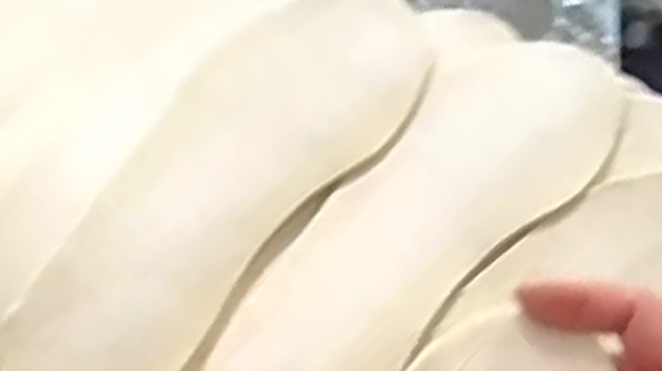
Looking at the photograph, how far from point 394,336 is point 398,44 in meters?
0.170

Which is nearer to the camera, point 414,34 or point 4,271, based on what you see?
point 4,271

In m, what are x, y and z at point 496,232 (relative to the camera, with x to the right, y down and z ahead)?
(0.073, 0.021, 0.465)

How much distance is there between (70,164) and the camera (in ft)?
1.505

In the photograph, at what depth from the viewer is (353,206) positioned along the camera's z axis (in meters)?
0.458

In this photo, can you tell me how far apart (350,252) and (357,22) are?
13.8cm

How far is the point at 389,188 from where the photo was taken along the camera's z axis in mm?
465

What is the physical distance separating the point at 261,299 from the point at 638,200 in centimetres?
18.2

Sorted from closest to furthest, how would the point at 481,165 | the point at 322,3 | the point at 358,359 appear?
the point at 358,359, the point at 481,165, the point at 322,3

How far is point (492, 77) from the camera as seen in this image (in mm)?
521

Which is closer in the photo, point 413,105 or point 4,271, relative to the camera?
point 4,271

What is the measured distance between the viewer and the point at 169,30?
52.4 centimetres

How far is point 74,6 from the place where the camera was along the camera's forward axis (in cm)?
55.5

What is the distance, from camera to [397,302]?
1.402ft

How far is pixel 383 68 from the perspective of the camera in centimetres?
50.9

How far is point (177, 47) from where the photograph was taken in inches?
20.27

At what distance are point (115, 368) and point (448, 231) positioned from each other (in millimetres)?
149

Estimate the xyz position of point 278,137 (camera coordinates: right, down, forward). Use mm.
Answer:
(-23, -21, 472)

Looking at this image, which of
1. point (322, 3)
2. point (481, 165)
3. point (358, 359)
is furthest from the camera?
point (322, 3)

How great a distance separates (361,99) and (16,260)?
0.546 ft

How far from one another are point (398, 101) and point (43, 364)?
0.197 meters

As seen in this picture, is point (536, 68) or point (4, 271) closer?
point (4, 271)

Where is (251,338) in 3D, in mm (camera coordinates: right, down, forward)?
(-31, 59, 418)
